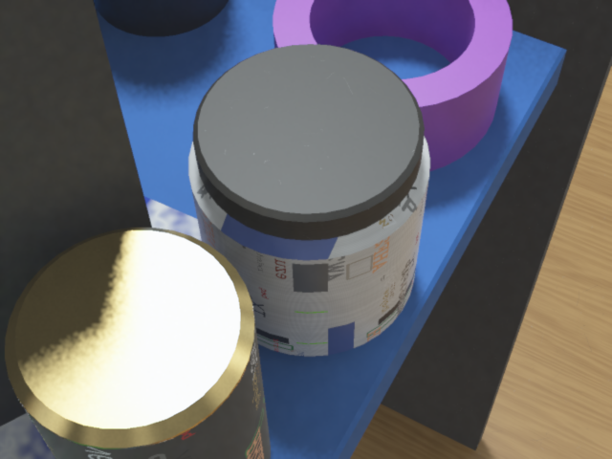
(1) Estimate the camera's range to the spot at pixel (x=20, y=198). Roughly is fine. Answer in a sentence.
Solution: In camera coordinates, the spot at pixel (x=20, y=198) has a depth of 293 millimeters.
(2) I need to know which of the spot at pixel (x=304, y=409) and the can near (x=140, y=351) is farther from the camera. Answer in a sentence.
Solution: Between the spot at pixel (x=304, y=409) and the can near (x=140, y=351), the more distant from the lens is the spot at pixel (x=304, y=409).
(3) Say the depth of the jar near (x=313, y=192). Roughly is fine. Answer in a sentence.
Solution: Looking through the camera, the jar near (x=313, y=192) is about 323 millimeters away.
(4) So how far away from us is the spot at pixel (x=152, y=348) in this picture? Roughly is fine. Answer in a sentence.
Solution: Seen from the camera, the spot at pixel (x=152, y=348) lies at a depth of 278 millimeters.
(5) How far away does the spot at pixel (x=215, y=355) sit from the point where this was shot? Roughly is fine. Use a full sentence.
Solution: The camera's distance to the spot at pixel (x=215, y=355) comes out to 277 millimeters.
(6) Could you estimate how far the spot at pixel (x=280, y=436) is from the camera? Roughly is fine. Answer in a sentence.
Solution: From where the picture was taken, the spot at pixel (x=280, y=436) is about 379 millimeters away.
